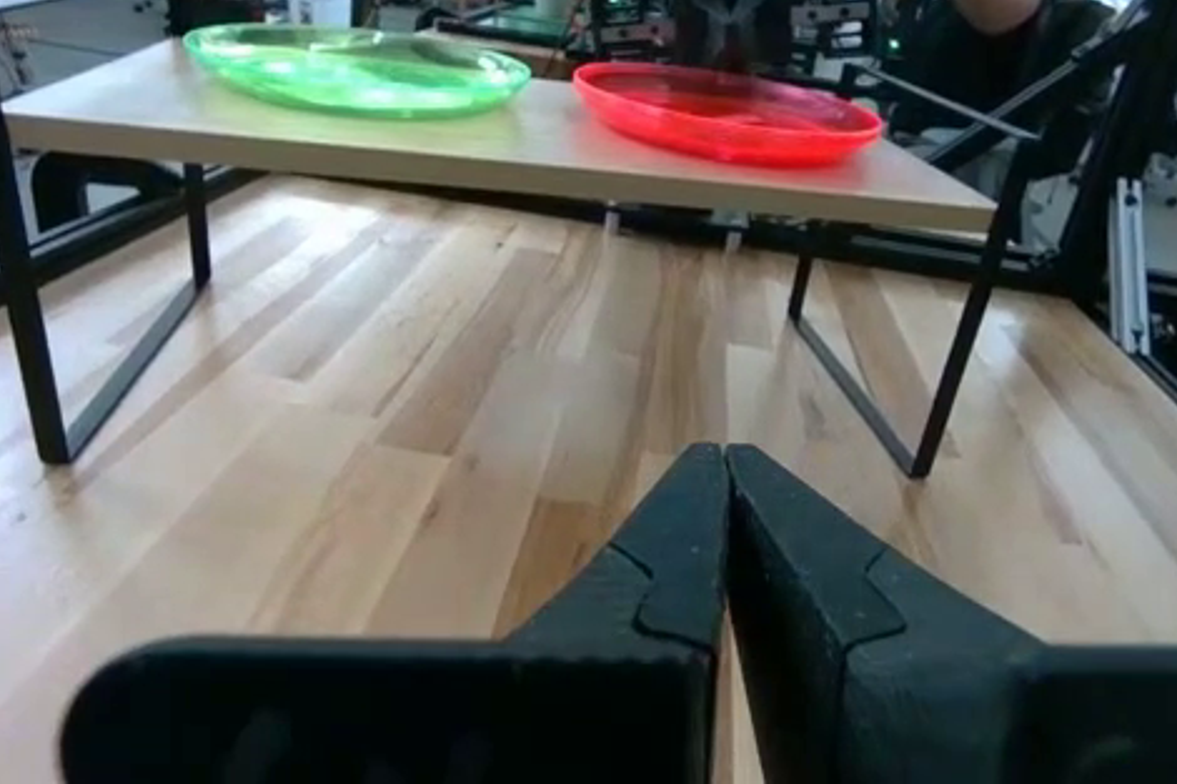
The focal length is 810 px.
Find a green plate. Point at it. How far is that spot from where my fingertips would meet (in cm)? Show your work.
Where the fingertips would meet: pixel (731, 481), depth ≈ 11.0 cm
Green plate: pixel (359, 58), depth ≈ 42.0 cm
Ahead = object depth - fingertip depth = 42.0 - 11.0 = 31.0 cm
Right of the fingertips ≈ -16.5 cm
Down from the fingertips ≈ -16.5 cm
Distance = √(ahead² + right² + down²) = √(31.0² + (-16.5)² + (-16.5)²) = 38.8 cm
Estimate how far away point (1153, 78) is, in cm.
64.2
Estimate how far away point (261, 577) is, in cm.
30.1
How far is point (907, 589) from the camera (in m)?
0.065
